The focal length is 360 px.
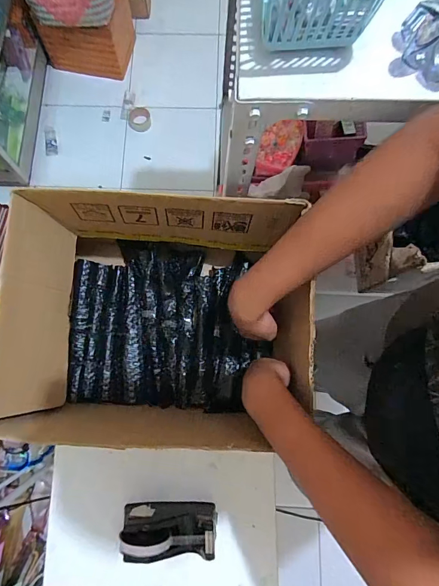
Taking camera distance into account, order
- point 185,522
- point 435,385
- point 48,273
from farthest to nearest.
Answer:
point 185,522 > point 48,273 > point 435,385

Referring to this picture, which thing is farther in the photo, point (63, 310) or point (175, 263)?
point (175, 263)

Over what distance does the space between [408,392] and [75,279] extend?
553mm

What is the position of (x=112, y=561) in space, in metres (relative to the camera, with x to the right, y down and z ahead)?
(-0.190, 0.459, 0.613)

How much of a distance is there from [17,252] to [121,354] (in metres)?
0.250

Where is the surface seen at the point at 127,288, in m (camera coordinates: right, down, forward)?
(-0.176, -0.011, 0.649)

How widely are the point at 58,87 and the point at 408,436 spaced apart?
67.81 inches

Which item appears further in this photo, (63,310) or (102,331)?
(102,331)

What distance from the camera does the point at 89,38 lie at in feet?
4.302

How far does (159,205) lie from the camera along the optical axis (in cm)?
49.4

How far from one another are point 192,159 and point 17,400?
135.6 cm

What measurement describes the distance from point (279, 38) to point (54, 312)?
46.6 centimetres

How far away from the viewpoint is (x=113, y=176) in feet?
4.995

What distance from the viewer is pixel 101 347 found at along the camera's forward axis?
62.9 centimetres

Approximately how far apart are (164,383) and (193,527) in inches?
8.87

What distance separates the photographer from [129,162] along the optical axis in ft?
4.882

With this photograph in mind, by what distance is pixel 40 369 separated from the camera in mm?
506

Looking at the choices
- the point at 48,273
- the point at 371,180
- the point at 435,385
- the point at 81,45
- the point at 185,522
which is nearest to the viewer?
the point at 371,180

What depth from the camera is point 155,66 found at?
5.047 feet

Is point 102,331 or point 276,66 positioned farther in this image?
point 102,331

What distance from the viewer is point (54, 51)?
53.71 inches

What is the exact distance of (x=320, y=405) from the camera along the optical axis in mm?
1075

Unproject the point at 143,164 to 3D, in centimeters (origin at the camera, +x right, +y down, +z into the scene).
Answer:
(-34.3, -56.5, 150.6)
